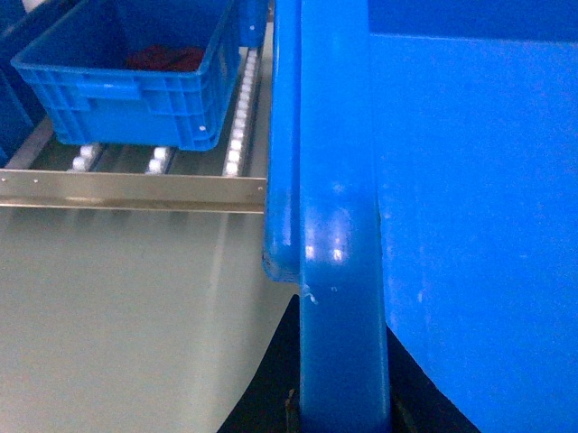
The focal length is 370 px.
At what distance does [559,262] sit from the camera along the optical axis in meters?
0.243

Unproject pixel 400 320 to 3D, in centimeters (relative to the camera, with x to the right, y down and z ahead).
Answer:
(6.6, 6.1, 23.1)

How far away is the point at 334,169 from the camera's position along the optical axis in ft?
0.236

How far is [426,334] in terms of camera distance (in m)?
0.221

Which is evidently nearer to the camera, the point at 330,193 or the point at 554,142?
the point at 330,193

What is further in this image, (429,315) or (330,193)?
(429,315)

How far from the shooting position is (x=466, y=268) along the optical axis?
220 millimetres

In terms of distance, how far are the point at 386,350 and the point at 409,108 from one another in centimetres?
22.9

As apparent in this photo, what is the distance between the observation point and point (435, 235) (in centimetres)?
23.1

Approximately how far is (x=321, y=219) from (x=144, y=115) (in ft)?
2.320

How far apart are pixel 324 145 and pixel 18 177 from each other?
2.847ft

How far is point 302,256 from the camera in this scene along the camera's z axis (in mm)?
68

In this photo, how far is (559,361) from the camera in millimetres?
228

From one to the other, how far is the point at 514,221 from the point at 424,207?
0.059 m

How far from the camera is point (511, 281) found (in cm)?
22.3

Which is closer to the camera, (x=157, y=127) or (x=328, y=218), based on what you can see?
(x=328, y=218)

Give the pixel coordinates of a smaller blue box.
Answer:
(136, 76)

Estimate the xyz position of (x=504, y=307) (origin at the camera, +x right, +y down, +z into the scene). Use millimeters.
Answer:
(125, 49, 218)
